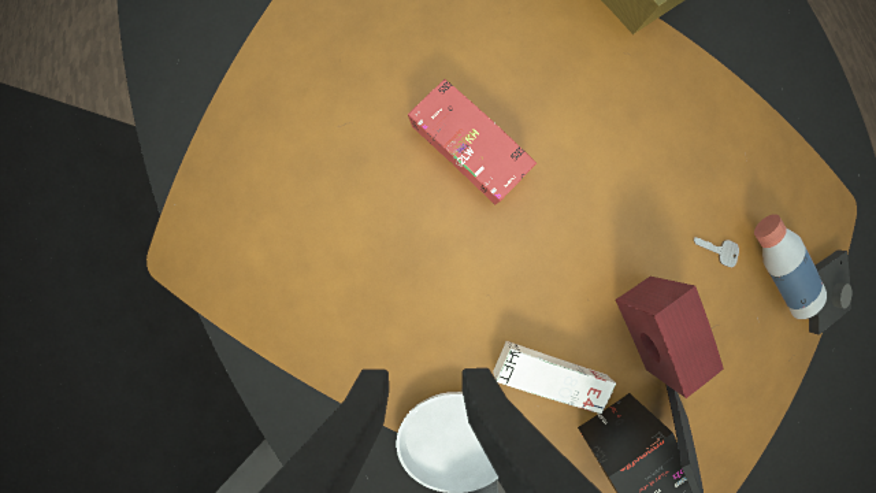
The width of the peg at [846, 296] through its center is 2.6 centimeters.
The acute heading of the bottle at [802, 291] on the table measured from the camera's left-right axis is 45 deg.
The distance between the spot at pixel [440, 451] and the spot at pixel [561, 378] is 11.7 centimeters.
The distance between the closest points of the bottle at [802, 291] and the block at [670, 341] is 10.9 centimeters.
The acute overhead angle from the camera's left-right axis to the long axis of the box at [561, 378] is 21 deg.
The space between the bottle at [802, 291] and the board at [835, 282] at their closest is 0.5 centimeters.
